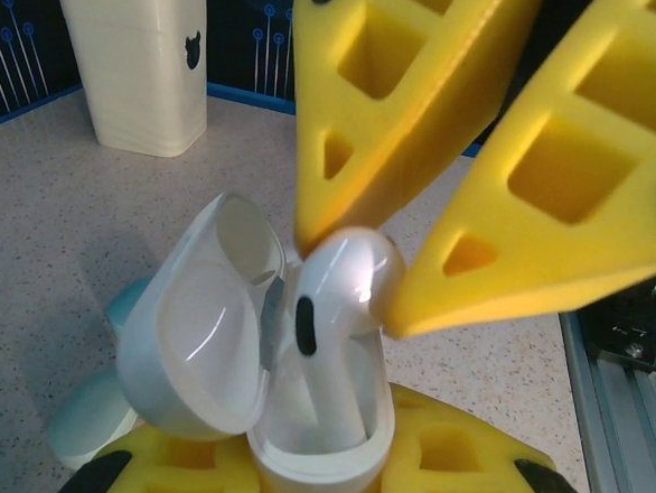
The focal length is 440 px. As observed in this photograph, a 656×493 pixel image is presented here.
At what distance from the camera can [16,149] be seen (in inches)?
20.32

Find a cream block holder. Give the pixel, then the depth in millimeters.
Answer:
(149, 65), 468 millimeters

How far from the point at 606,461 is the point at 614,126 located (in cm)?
34.6

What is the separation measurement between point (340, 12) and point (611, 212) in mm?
43

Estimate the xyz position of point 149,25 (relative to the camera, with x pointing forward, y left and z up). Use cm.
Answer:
(44.2, 18.4, 22.8)

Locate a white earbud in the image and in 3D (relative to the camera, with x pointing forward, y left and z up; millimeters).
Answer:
[333, 300], at (56, -1, -7)

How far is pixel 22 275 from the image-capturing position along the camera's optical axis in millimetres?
365

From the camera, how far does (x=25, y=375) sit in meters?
0.296

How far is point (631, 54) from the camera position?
4.8cm

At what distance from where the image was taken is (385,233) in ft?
1.574

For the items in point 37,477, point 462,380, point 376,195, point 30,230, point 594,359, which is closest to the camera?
point 376,195

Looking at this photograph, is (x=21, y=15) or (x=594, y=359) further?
(x=21, y=15)

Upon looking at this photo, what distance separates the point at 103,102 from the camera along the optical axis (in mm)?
506

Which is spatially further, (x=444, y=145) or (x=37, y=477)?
(x=37, y=477)

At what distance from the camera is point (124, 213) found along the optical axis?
1.470 ft

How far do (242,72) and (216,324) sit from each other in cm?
77.2

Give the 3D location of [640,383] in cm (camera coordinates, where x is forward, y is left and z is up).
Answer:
(36.3, -25.8, -11.3)

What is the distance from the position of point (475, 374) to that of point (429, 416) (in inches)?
11.96

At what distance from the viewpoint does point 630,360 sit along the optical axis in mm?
371

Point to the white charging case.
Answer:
(321,457)
